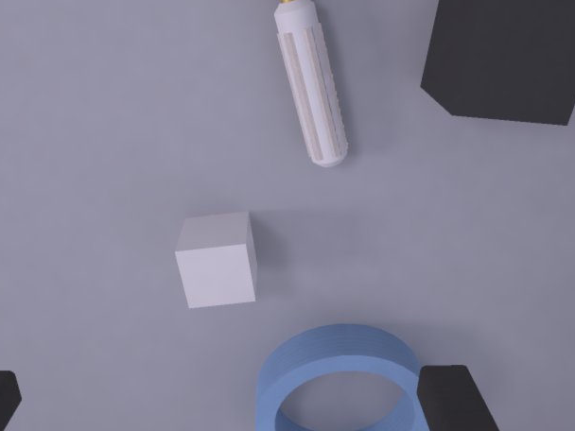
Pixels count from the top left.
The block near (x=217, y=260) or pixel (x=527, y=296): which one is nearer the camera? The block near (x=217, y=260)
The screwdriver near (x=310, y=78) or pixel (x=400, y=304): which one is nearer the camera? The screwdriver near (x=310, y=78)
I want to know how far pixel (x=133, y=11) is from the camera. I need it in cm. About 19.4 cm
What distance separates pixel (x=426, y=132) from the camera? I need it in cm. About 22.0 cm
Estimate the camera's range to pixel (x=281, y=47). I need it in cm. About 19.4 cm
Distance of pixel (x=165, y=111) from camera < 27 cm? Yes
